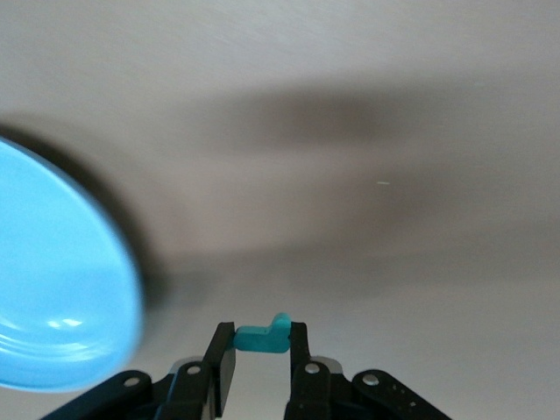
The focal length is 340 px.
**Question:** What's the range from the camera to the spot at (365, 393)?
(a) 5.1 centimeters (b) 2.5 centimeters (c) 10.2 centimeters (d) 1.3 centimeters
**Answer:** (c)

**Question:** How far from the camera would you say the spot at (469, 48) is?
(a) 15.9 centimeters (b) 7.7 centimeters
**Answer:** (a)

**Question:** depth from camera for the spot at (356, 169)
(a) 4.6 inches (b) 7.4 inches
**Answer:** (b)

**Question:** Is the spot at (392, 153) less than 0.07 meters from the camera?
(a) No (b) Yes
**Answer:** (a)

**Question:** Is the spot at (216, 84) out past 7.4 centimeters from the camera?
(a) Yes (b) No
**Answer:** (a)

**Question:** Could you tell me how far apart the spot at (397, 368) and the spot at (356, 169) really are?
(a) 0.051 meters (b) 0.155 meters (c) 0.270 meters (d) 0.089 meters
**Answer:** (b)

